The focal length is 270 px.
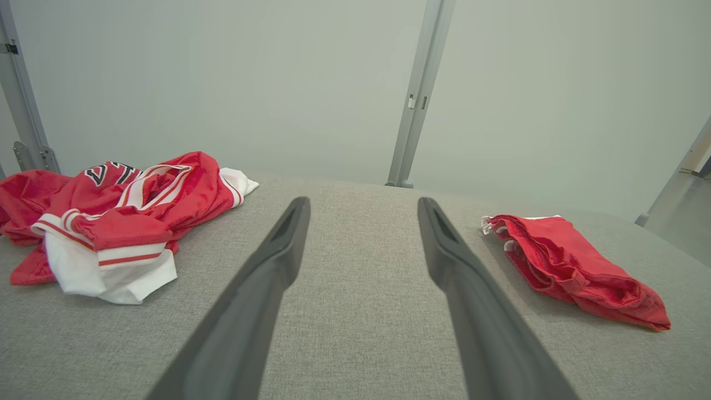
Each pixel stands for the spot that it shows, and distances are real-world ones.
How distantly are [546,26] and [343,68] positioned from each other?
54.1cm

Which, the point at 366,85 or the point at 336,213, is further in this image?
the point at 366,85

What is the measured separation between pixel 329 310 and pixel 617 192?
1.176 meters

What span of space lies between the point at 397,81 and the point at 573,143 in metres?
0.603

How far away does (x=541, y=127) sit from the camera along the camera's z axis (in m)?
0.813

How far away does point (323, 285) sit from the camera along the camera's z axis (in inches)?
10.63

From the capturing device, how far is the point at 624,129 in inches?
32.49

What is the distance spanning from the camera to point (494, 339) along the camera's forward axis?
5.8 centimetres

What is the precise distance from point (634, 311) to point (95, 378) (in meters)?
0.480

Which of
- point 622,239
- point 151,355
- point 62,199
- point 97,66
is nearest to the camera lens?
point 151,355

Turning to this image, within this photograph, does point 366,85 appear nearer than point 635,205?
Yes

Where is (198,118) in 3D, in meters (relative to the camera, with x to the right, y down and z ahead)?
(-0.428, -0.199, 0.729)

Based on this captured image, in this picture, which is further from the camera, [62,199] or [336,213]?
[336,213]

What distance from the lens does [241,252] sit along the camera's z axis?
0.960 feet

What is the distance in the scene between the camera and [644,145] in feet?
2.798

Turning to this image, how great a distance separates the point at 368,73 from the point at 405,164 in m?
0.286

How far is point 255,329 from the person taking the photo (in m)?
0.061

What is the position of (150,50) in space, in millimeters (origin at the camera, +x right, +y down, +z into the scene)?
(-505, -346, 648)

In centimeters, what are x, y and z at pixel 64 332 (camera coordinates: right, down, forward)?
(-22.6, 11.0, 19.5)

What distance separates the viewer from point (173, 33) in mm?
635

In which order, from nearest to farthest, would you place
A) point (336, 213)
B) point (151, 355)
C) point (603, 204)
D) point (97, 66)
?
point (151, 355) → point (336, 213) → point (97, 66) → point (603, 204)

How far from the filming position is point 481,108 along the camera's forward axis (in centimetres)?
78.0
